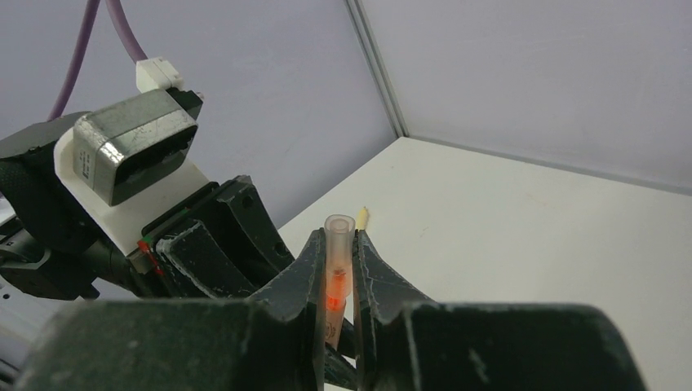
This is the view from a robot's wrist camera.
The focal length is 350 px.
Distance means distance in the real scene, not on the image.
Q: Please compute the straight-line distance between the spot at pixel (649, 364) and the spot at pixel (125, 255).
A: About 48.5 centimeters.
Q: How far from the spot at pixel (280, 95) is the spot at pixel (145, 281)?
A: About 70.3 centimeters.
Q: The spot at pixel (646, 261) or the spot at pixel (280, 95), which one's closer?
A: The spot at pixel (646, 261).
Q: What's the camera depth reading for the spot at pixel (125, 255)?
A: About 16.4 centimeters.
Q: For the spot at pixel (150, 108) and the spot at pixel (649, 364), which is farther from the camera?
A: The spot at pixel (649, 364).
Q: Which is closest to the camera between the spot at pixel (145, 281) and the spot at pixel (273, 289)?
A: The spot at pixel (273, 289).
